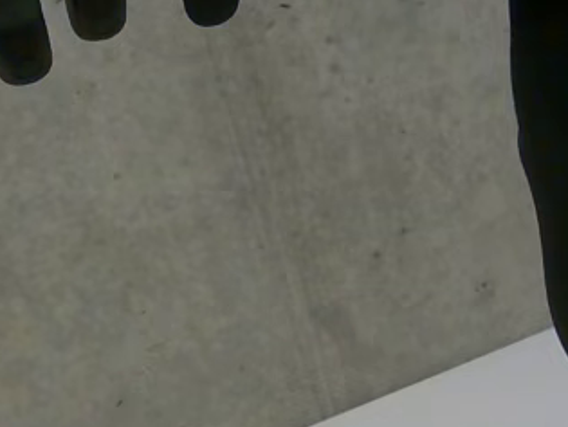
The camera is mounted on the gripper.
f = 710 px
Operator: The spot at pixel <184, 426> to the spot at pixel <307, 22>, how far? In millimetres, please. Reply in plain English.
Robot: A string stretched from the spot at pixel <184, 426> to the spot at pixel <307, 22> would measure 436 millimeters.
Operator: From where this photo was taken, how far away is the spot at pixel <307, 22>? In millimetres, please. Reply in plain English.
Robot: Looking through the camera, the spot at pixel <307, 22> is about 742 millimeters away.
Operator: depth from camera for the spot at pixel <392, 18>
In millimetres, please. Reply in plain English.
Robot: From where the picture was taken, the spot at pixel <392, 18> is about 768 millimeters away.
